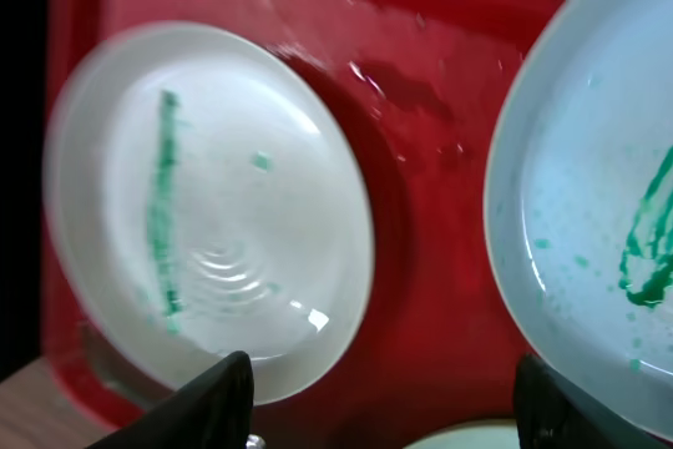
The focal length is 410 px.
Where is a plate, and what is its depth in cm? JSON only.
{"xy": [207, 206], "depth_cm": 20.6}
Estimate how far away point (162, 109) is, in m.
0.200
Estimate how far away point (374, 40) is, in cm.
16.5
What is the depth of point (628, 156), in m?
0.137
